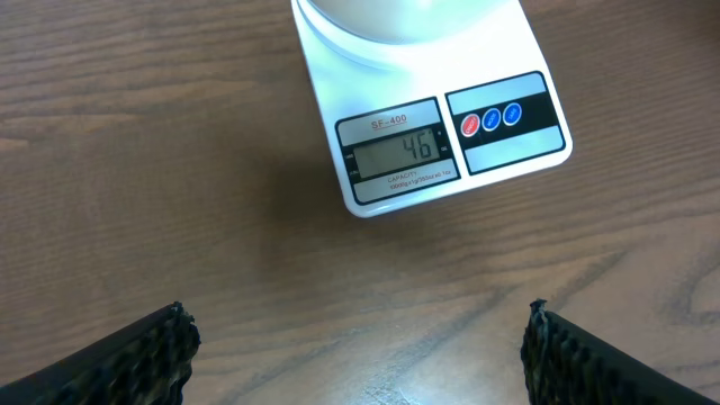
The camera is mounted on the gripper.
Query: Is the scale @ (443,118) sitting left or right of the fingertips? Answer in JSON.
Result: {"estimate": "right"}
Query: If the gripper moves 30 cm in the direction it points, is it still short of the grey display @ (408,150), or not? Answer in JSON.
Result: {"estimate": false}
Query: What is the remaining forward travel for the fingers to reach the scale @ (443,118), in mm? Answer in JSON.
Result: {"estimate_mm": 160}
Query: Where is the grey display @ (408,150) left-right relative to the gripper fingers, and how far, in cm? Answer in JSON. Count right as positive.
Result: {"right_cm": 2.9}
